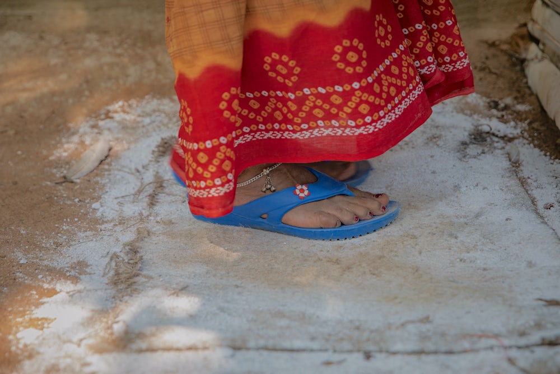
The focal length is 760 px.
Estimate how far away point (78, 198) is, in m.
1.027
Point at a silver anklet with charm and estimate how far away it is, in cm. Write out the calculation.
Position in the image: (266, 181)
Endpoints: (236, 186), (281, 164)
Size in the image = sqrt((281 - 236)^2 + (186 - 164)^2) = 50 px
Real size: about 6.0 cm
Depth = focal length * real size / size in the image = 760 * 6.0 / 50 = 91.2 cm
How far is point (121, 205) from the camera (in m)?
1.005
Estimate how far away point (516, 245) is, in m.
0.849
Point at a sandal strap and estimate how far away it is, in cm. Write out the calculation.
Position in the image: (292, 198)
Endpoints: (234, 213), (344, 183)
Size in the image = sqrt((344 - 234)^2 + (213 - 183)^2) = 114 px
Real size: about 13.5 cm
Depth = focal length * real size / size in the image = 760 * 13.5 / 114 = 90.0 cm
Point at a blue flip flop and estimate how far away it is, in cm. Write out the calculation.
Position in the image: (297, 199)
Endpoints: (194, 215), (397, 211)
Size in the image = sqrt((397 - 194)^2 + (215 - 211)^2) = 203 px
Real size: about 24.1 cm
Depth = focal length * real size / size in the image = 760 * 24.1 / 203 = 90.2 cm
